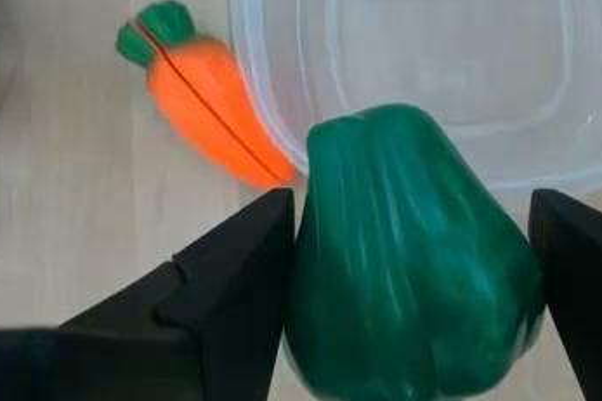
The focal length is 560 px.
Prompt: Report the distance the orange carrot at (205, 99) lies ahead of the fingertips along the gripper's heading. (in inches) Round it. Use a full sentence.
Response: The forward distance from the fingertips along the gripper's axis to the orange carrot at (205, 99) is 4 inches.

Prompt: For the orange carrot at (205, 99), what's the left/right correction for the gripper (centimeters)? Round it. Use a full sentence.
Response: With respect to the gripper tips, the lateral displacement of the orange carrot at (205, 99) is 7 centimeters to the left.

